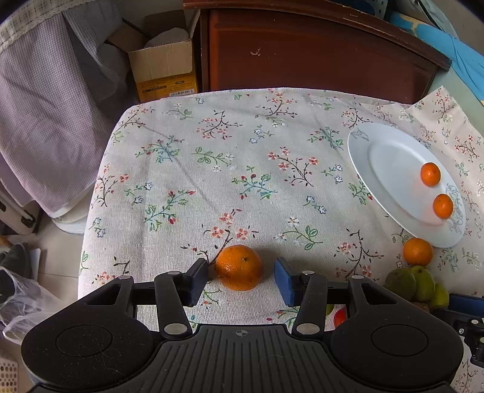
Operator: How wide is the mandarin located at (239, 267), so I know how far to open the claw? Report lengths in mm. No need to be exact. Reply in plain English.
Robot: For the mandarin located at (239, 267), the width is 31 mm.
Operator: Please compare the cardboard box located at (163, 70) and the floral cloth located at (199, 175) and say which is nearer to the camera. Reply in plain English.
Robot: Between the cardboard box located at (163, 70) and the floral cloth located at (199, 175), the lens is nearest to the floral cloth.
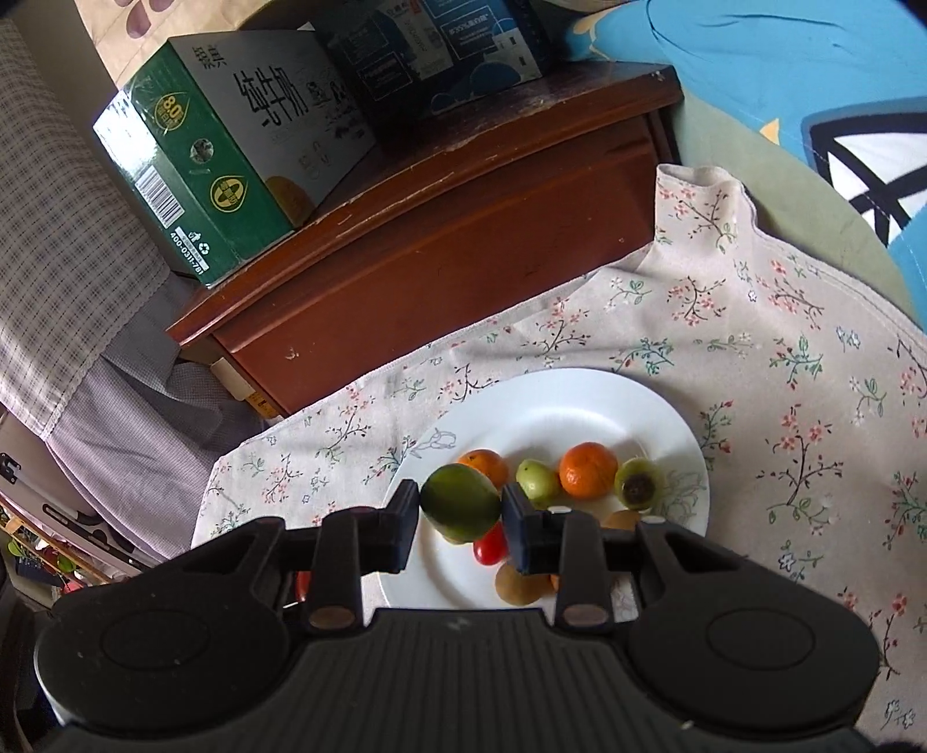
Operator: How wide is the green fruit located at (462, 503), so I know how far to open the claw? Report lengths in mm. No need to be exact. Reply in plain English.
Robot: For the green fruit located at (462, 503), the width is 27 mm.
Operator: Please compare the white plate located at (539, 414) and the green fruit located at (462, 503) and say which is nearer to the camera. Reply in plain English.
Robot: Between the white plate located at (539, 414) and the green fruit located at (462, 503), the lens is nearest to the green fruit.
